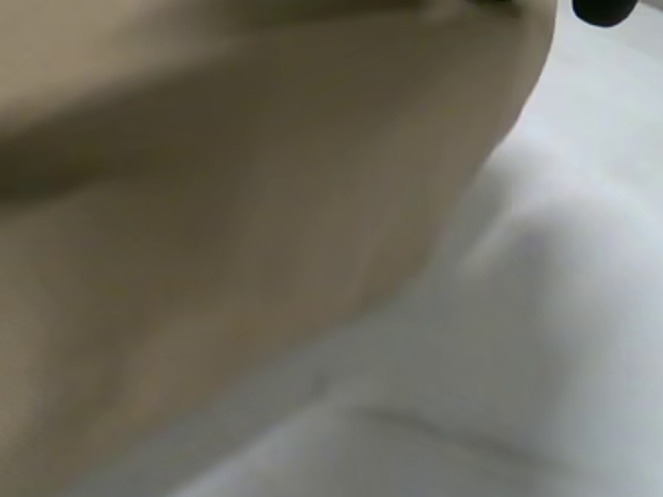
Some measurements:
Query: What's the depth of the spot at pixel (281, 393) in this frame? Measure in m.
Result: about 0.132 meters
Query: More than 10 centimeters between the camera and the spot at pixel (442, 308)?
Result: yes
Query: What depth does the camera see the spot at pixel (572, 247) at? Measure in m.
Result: about 0.205 meters
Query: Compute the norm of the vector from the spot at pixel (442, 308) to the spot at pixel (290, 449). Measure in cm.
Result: about 5.8 centimeters
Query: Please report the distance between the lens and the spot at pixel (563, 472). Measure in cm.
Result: about 13.6 centimeters
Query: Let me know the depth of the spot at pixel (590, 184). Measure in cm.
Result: about 24.3 centimeters
